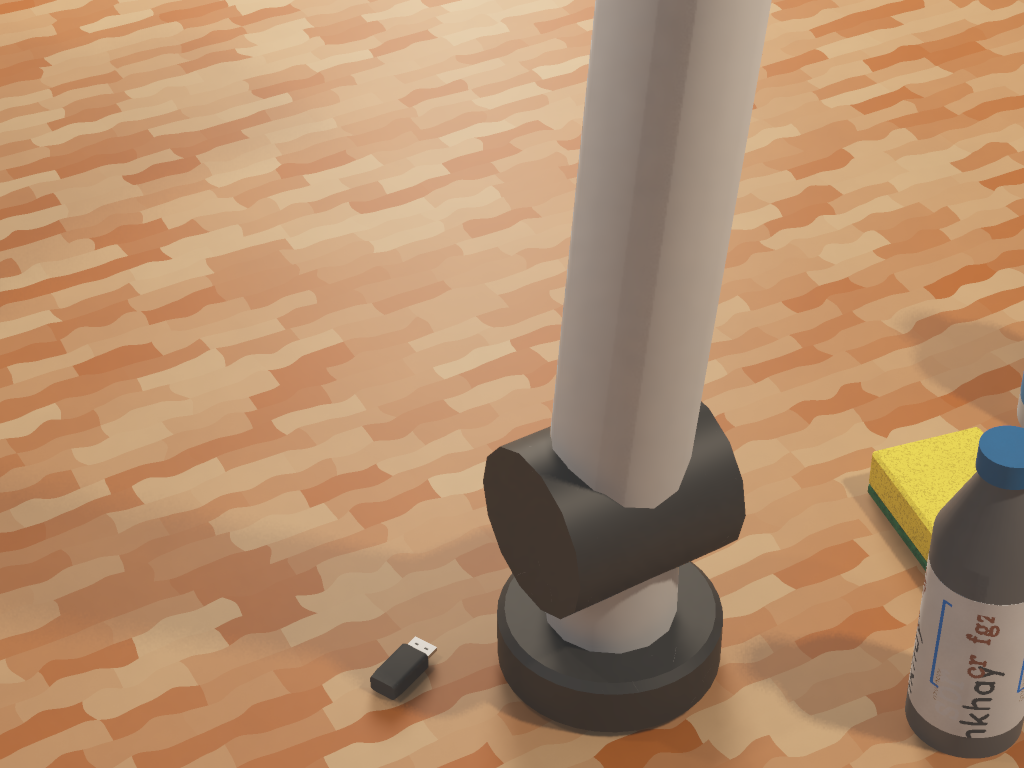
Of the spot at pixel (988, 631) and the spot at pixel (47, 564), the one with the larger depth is the spot at pixel (47, 564).
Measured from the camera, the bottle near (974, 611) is 95.4cm away.
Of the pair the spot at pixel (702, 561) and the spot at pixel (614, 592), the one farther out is the spot at pixel (702, 561).
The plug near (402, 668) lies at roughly 105.0cm from the camera.
